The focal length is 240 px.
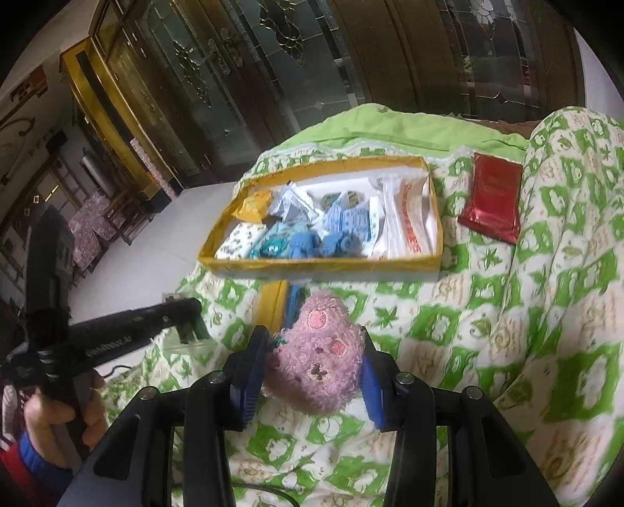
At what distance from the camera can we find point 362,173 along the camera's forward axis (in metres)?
0.334

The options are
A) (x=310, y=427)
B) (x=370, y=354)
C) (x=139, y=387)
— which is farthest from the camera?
(x=139, y=387)

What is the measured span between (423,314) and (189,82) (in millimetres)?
1871

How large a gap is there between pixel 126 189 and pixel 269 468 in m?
2.942

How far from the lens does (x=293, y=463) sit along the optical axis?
0.152 meters

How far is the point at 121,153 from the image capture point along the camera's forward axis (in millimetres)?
1716

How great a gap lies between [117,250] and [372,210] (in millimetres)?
3155

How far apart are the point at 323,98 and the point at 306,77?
142 mm

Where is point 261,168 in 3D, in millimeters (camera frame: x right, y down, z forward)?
(-97, -207, 456)

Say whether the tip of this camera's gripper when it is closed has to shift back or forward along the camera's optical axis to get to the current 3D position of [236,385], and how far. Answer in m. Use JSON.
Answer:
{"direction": "back", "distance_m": 0.055}

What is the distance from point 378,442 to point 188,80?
194.2cm

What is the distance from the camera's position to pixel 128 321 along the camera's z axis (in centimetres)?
12.0

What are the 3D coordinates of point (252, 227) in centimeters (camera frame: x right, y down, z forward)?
(-7.9, -5.8, 32.9)

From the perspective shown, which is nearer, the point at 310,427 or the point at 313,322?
the point at 313,322

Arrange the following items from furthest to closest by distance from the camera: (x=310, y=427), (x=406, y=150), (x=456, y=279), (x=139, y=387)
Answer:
(x=406, y=150)
(x=139, y=387)
(x=456, y=279)
(x=310, y=427)

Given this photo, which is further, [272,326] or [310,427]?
[272,326]

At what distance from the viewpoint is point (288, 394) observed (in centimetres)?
9.8

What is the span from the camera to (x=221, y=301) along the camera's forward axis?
0.294 metres

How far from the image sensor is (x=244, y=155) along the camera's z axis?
1.557 metres

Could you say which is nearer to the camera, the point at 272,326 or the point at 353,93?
the point at 272,326

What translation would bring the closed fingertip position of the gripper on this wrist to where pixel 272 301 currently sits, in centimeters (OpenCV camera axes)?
(-3.8, -0.3, 11.1)

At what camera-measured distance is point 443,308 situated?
0.625ft

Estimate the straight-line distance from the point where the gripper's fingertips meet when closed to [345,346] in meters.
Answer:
0.037

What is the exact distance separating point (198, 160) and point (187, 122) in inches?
16.39

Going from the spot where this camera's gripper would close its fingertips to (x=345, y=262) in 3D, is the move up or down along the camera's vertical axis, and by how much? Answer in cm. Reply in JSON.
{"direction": "up", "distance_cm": 4.3}

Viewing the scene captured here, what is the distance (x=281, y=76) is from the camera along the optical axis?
0.913 meters

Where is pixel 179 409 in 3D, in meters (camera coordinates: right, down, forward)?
(-0.045, 0.049, 0.064)
